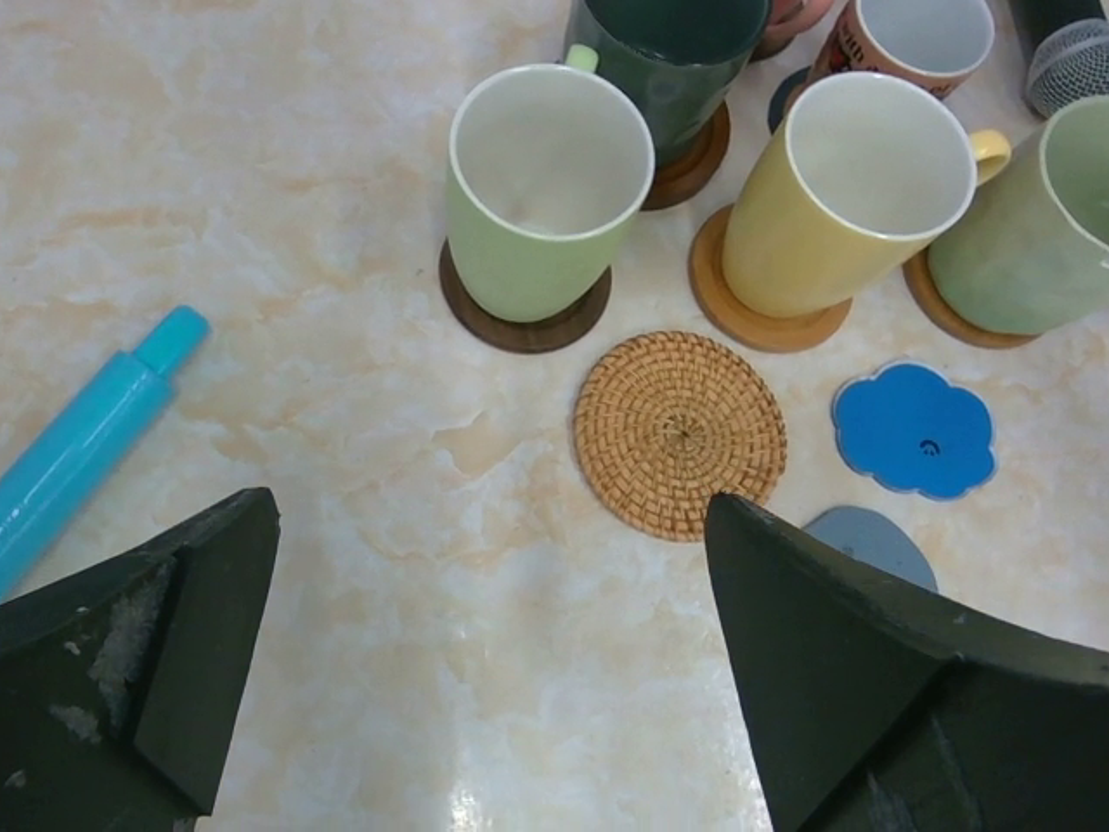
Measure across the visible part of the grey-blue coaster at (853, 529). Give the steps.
Actual span ≈ 5.7 cm
Opposite edges: (823, 514), (929, 567)
Apparent span = √((929 - 823)² + (567 - 514)²) = 119 px
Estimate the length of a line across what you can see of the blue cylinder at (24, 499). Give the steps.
Actual span ≈ 3.3 cm
Opposite edges: (2, 477), (59, 533)
Apparent span = √((59 - 2)² + (533 - 477)²) = 80 px
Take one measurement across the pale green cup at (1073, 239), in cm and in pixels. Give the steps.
Actual span ≈ 9.4 cm
Opposite edges: (1052, 117), (1087, 315)
Apparent span = √((1087 - 1052)² + (315 - 117)²) = 201 px
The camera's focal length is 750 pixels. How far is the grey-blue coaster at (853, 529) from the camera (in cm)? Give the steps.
Depth = focal length · actual span / apparent span = 750 · 5.7 / 119 = 35.9 cm
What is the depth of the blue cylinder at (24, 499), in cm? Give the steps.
Depth = focal length · actual span / apparent span = 750 · 3.3 / 80 = 30.9 cm
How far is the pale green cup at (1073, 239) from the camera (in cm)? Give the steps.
Depth = focal length · actual span / apparent span = 750 · 9.4 / 201 = 35.1 cm
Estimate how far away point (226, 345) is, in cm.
37.1
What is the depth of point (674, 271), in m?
0.403
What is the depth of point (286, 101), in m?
0.414
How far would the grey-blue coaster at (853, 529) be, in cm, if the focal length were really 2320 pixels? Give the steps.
Depth = focal length · actual span / apparent span = 2320 · 5.7 / 119 = 111.1 cm
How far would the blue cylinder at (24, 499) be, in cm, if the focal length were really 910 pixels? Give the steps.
Depth = focal length · actual span / apparent span = 910 · 3.3 / 80 = 37.5 cm
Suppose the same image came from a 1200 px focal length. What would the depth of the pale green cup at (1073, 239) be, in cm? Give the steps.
Depth = focal length · actual span / apparent span = 1200 · 9.4 / 201 = 56.1 cm
